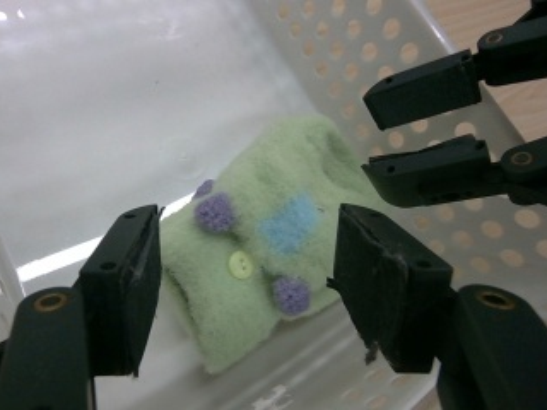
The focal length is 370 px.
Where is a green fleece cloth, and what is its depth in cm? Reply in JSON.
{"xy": [260, 257], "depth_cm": 14.6}
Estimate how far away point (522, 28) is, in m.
0.13
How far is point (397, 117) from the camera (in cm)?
16.4
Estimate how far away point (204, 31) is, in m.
0.23
